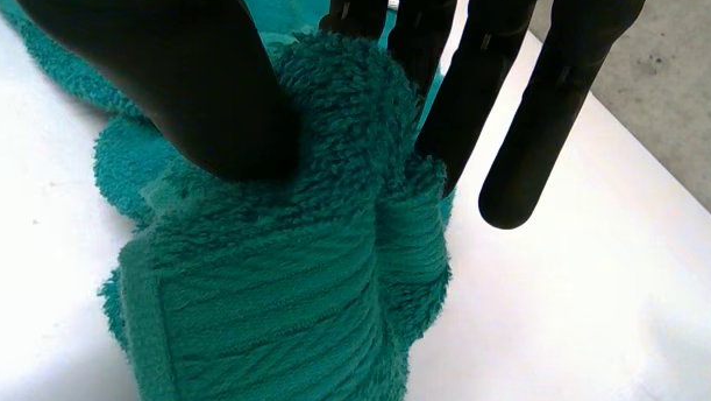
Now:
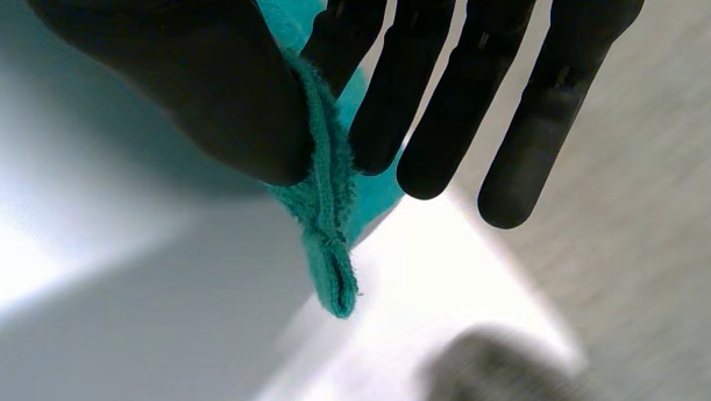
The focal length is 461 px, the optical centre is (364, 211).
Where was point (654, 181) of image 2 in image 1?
out of view
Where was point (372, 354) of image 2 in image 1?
[677, 396]
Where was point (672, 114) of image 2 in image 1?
out of view
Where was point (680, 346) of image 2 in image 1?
out of view
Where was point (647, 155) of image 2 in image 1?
out of view
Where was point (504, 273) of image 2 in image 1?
out of view
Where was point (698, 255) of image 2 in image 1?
out of view
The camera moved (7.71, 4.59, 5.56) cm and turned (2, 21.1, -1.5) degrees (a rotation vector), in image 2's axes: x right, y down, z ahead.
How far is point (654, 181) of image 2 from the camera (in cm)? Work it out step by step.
Match in image 1: out of view, so can't triangulate
Depth ≈ 51.4 cm
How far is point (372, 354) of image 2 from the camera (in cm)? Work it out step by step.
Match in image 1: (677, 396)
Lens distortion: small
With the camera's turn undone = (677, 396) rotated by (-2, -21.1, 1.5) degrees = (469, 390)
Parallax in x = 469 − 372 = 97 px
Pixels from centre = 469 − 364 = 105 px
Depth = (focal length × move right − pixels from centre × move ahead) / parallax = (461 × 7.71 − 105 × 5.56) / 97 = (3554.31 − 583.8) / 97 = 2970.51 / 97 = 30.6 cm
